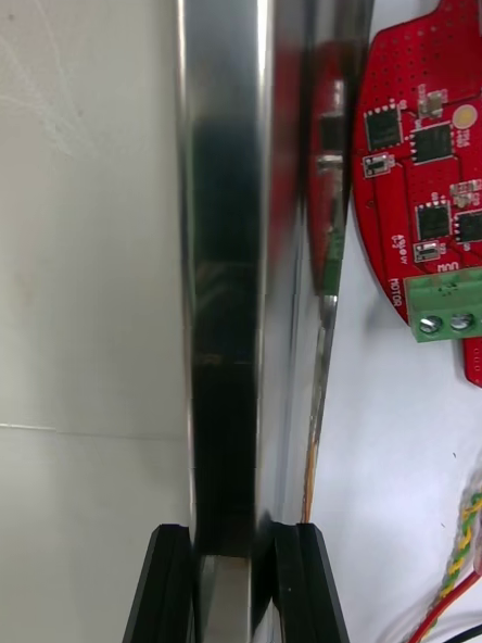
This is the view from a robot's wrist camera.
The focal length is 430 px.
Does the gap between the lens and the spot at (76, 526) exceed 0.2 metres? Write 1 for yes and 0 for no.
0

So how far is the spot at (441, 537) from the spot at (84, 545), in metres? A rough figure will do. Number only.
0.10

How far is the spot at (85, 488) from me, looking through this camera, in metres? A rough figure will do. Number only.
0.11

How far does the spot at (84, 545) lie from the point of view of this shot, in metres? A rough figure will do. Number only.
0.12

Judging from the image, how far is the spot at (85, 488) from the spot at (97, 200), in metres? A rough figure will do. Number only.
0.08

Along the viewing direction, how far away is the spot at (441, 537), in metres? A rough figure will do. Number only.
0.11

